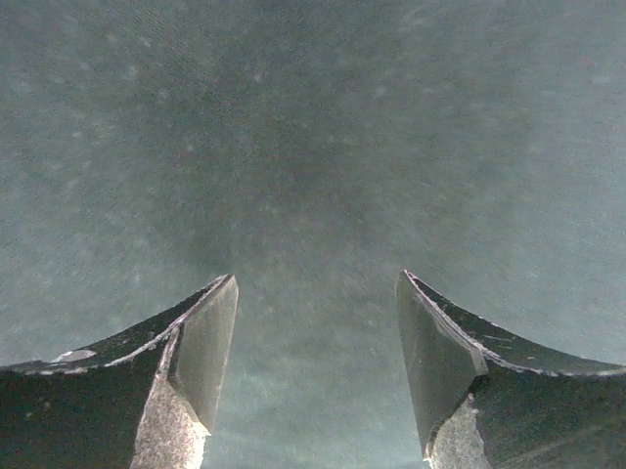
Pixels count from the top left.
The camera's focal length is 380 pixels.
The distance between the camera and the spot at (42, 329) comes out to 16 cm.
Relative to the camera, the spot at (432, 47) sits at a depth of 14 cm.
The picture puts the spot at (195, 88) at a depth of 13 cm.
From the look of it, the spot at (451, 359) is 9 cm from the camera.
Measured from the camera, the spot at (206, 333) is 11 cm away.
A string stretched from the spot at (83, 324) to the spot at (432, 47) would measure 18 cm.
